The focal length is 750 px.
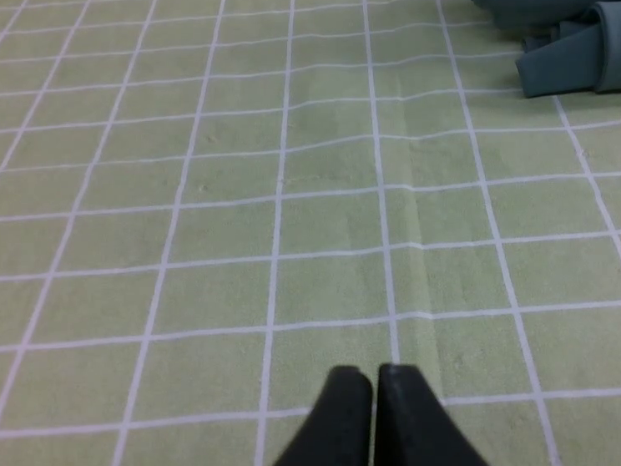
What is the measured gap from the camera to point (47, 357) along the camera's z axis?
0.294 metres

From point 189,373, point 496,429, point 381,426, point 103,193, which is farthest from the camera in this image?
point 103,193

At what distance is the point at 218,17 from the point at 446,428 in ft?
1.467

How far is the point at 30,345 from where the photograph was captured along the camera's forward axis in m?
0.299

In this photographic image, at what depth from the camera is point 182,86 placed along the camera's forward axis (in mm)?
438

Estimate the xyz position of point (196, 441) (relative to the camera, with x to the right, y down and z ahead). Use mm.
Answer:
(-38, 70, 257)

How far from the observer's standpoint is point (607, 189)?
1.071 feet

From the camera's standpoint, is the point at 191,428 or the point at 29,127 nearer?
the point at 191,428

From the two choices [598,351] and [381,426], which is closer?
[381,426]

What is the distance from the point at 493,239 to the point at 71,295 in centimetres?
17.6

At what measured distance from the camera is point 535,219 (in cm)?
31.8

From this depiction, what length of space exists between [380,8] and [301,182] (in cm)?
18.4

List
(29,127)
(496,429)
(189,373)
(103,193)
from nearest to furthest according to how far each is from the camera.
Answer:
(496,429), (189,373), (103,193), (29,127)

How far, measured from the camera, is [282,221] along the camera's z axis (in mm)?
337

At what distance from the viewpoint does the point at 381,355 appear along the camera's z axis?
0.274 meters

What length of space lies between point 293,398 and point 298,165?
5.39 inches

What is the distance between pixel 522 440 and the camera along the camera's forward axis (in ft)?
0.790

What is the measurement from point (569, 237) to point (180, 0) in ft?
1.105

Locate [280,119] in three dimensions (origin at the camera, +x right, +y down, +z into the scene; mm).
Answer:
(-16, -60, 400)

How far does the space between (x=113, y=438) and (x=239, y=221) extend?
113 mm

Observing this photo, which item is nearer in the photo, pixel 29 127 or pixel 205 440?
pixel 205 440

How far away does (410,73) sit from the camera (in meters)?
0.421

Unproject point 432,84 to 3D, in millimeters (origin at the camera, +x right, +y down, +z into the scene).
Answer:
(67, -81, 409)
